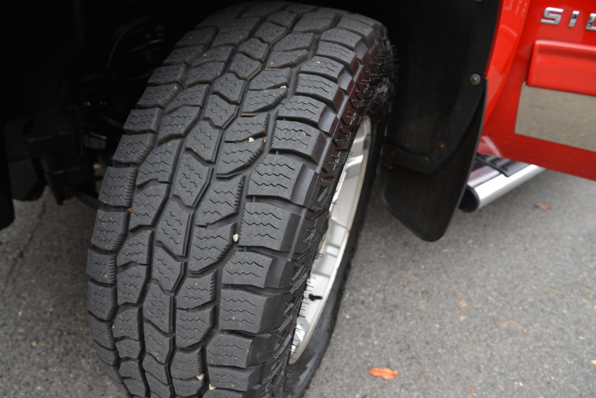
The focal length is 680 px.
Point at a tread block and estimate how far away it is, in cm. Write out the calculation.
Position in the image: (257, 271)
Opposite edges: (223, 268), (292, 273)
Size in pixels = √((292 - 223)² + (273 - 268)²) = 69 px
True size ≈ 7.2 cm
Depth = focal length · true size / size in pixels = 680 · 7.2 / 69 = 71.0 cm
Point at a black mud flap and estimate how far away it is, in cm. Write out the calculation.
Position in the image: (434, 187)
Opposite edges: (403, 224), (484, 79)
Size in pixels = √((484 - 403)² + (224 - 79)²) = 166 px
True size ≈ 23.8 cm
Depth = focal length · true size / size in pixels = 680 · 23.8 / 166 = 97.5 cm
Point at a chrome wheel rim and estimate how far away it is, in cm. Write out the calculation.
Position in the image: (332, 238)
Opposite edges: (295, 360), (368, 119)
Size in pixels = √((368 - 295)² + (360 - 119)²) = 252 px
True size ≈ 37.7 cm
Depth = focal length · true size / size in pixels = 680 · 37.7 / 252 = 101.7 cm
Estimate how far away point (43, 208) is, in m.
1.330
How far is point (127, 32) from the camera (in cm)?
89.1
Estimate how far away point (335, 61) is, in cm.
76.8
